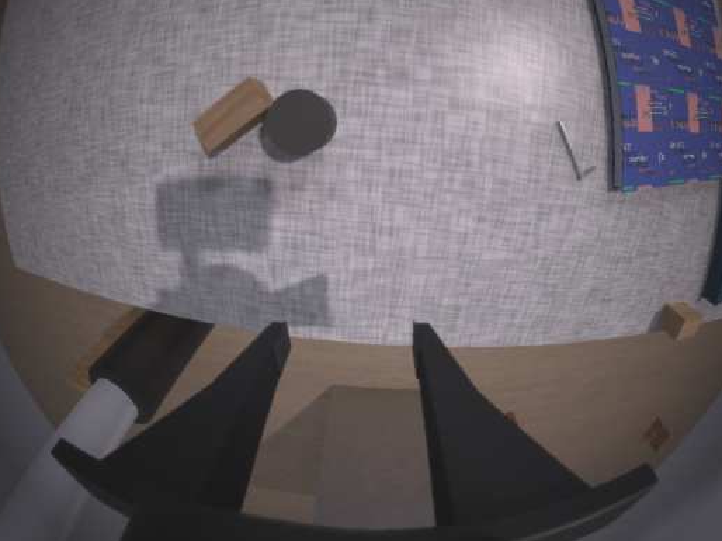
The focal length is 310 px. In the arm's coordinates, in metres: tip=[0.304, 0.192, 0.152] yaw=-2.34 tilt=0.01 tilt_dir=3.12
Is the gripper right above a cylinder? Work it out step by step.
Cylinder: pixel (301, 121)
Going straight down, the gripper lands at: (360, 244)
Gap right in the image ≈ -0.024 m
Gap up in the image ≈ 0.071 m
Image right, in the arm's axes = (cos(yaw), sin(yaw)) = (cos(-2.34), sin(-2.34)) = (-0.696, -0.718)
Image up, in the arm's axes = (-sin(yaw), cos(yaw)) = (0.718, -0.696)
Move = gap right × image right + gap up × image up = -0.024 × (-0.696, -0.718) + 0.071 × (0.718, -0.696) = (0.068, -0.032) m
Target = tip + move = (0.304, 0.192) + (0.068, -0.032) = (0.372, 0.160) m
Length of the move = √(0.068² + (-0.032)²) = 0.075 m
Lined up (within 0.02 m)? 0.075 ≥ 0.02, so no
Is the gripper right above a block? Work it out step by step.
Block: pixel (233, 114)
Going straight down, the gripper lands at: (360, 244)
Gap right in the image ≈ -0.060 m
Gap up in the image ≈ 0.078 m
Image right, in the arm's axes = (cos(yaw), sin(yaw)) = (cos(-2.34), sin(-2.34)) = (-0.696, -0.718)
Image up, in the arm's axes = (-sin(yaw), cos(yaw)) = (0.718, -0.696)
Move = gap right × image right + gap up × image up = -0.060 × (-0.696, -0.718) + 0.078 × (0.718, -0.696) = (0.098, -0.011) m
Target = tip + move = (0.304, 0.192) + (0.098, -0.011) = (0.402, 0.181) m
Length of the move = √(0.098² + (-0.011)²) = 0.099 m
Lined up (within 0.02 m)? 0.099 ≥ 0.02, so no
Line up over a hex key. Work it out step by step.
Hex key: pixel (573, 156)
Going straight down, the gripper lands at: (360, 244)
Gap right in the image ≈ 0.132 m
Gap up in the image ≈ 0.054 m
Image right, in the arm's axes = (cos(yaw), sin(yaw)) = (cos(-2.34), sin(-2.34)) = (-0.696, -0.718)
Image up, in the arm's axes = (-sin(yaw), cos(yaw)) = (0.718, -0.696)
Move = gap right × image right + gap up × image up = 0.132 × (-0.696, -0.718) + 0.054 × (0.718, -0.696) = (-0.053, -0.132) m
Target = tip + move = (0.304, 0.192) + (-0.053, -0.132) = (0.251, 0.060) m
Length of the move = √((-0.053)² + (-0.132)²) = 0.142 m
Already lined up (within 0.02 m)? 0.142 ≥ 0.02, so no
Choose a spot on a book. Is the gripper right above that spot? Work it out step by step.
Book: pixel (641, 54)
Going straight down, the gripper lands at: (360, 244)
Gap right in the image ≈ 0.187 m
Gap up in the image ≈ 0.131 m
Image right, in the arm's axes = (cos(yaw), sin(yaw)) = (cos(-2.34), sin(-2.34)) = (-0.696, -0.718)
Image up, in the arm's axes = (-sin(yaw), cos(yaw)) = (0.718, -0.696)
Move = gap right × image right + gap up × image up = 0.187 × (-0.696, -0.718) + 0.131 × (0.718, -0.696) = (-0.036, -0.225) m
Target = tip + move = (0.304, 0.192) + (-0.036, -0.225) = (0.268, -0.033) m
Length of the move = √((-0.036)² + (-0.225)²) = 0.228 m
Lined up (within 0.02 m)? 0.228 ≥ 0.02, so no
